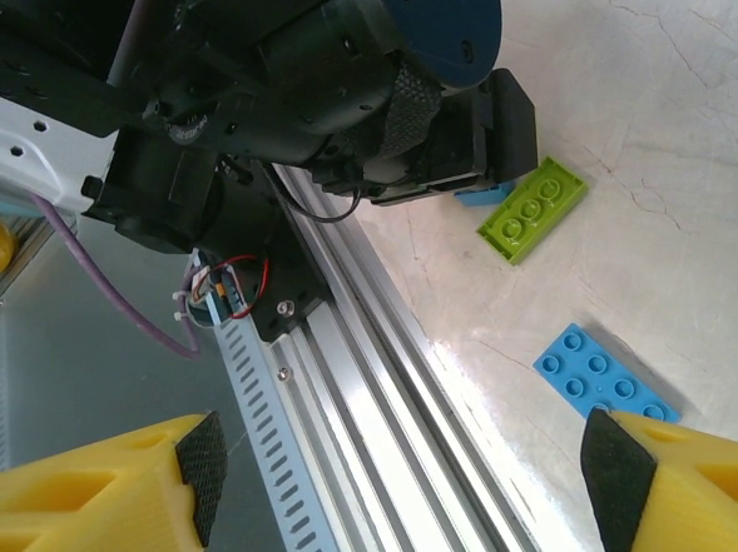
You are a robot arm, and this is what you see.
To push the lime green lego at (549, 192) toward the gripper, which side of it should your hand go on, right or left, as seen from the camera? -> right
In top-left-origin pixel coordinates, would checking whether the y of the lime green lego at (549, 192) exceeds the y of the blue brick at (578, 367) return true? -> no
